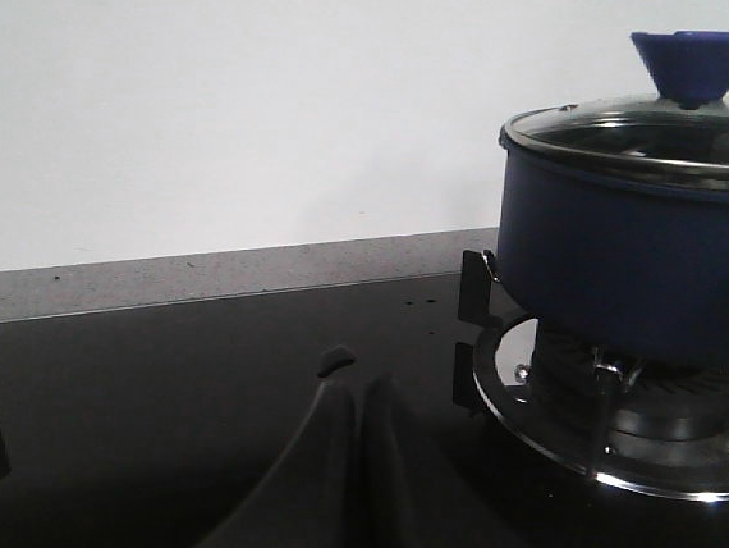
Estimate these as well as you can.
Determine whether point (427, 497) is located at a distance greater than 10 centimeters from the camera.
No
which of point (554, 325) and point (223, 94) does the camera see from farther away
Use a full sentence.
When point (554, 325) and point (223, 94) are compared by camera distance, the farther is point (223, 94).
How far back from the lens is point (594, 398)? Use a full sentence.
From the lens, point (594, 398) is about 32.3 centimeters away.
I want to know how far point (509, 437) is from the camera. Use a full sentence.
The distance between the lens and point (509, 437) is 33.2 centimeters.
